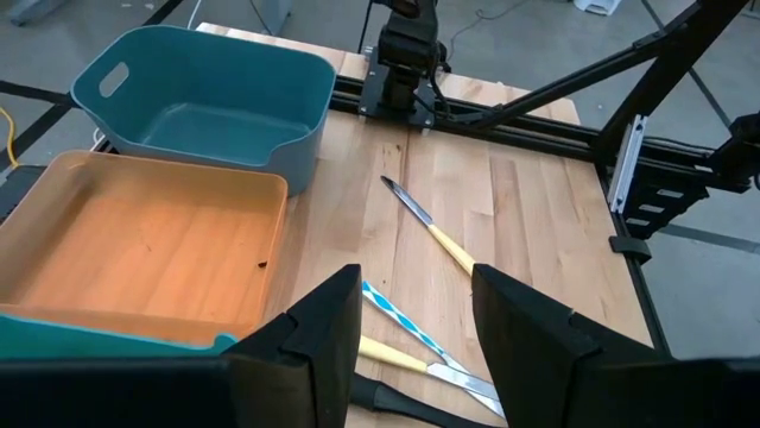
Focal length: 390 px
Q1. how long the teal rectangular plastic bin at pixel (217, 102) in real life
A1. Somewhere around 11.1 inches.

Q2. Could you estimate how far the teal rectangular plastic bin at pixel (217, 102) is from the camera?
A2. It's roughly 23.0 inches from the lens.

